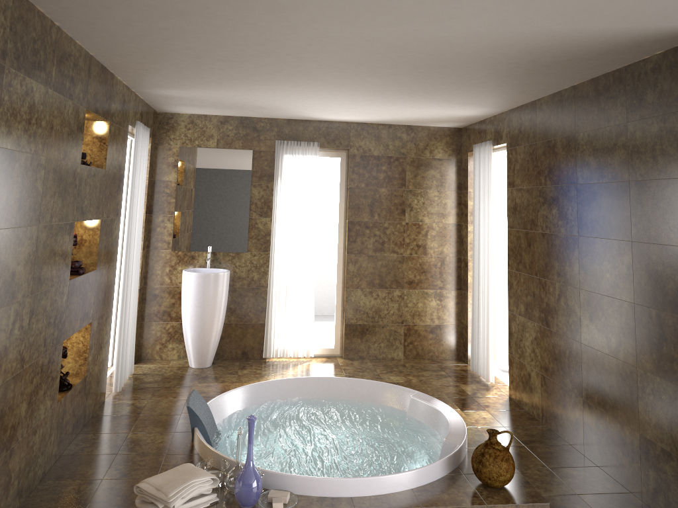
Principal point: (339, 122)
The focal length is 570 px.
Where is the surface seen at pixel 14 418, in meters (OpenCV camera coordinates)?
(-1.59, 1.45, 2.81)

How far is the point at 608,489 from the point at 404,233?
315 cm

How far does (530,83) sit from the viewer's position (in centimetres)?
413

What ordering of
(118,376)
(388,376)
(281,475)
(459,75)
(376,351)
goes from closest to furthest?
(281,475), (459,75), (118,376), (388,376), (376,351)

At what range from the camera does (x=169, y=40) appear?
131 inches

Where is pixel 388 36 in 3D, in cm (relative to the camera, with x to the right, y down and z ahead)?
(27, -47, 310)

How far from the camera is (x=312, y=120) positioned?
6.26 metres

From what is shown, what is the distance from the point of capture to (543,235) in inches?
176

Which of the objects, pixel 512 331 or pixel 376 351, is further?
pixel 376 351

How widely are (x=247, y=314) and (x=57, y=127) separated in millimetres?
3394

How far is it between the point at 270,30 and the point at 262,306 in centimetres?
374

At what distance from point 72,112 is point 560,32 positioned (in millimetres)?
2799

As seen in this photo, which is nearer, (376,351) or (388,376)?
(388,376)

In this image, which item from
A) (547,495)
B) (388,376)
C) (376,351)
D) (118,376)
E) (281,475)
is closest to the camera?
(281,475)

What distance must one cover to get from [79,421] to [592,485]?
329 cm

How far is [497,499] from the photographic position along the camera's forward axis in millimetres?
2916

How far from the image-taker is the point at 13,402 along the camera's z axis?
2.78m

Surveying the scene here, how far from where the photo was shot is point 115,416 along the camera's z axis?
4187 millimetres

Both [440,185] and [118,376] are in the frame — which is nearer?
[118,376]

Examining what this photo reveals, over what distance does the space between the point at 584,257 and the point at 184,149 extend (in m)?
3.98

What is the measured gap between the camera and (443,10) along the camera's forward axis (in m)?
2.68

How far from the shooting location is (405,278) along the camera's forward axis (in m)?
6.15

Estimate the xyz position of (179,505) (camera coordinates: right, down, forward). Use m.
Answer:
(-0.74, 1.76, 2.63)
